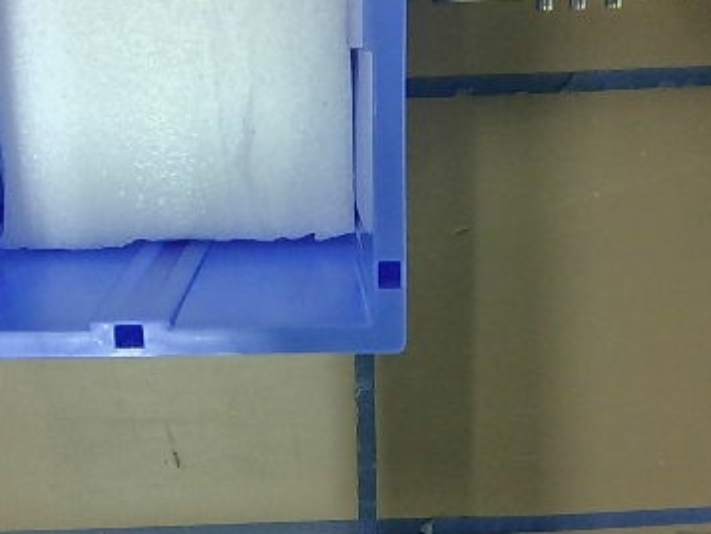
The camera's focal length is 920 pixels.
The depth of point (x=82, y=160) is 42.2cm.
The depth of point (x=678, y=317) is 49.5cm.
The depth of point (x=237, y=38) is 41.3cm.
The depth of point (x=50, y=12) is 40.5cm.
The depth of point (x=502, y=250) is 48.1cm.
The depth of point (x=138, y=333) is 33.8cm.
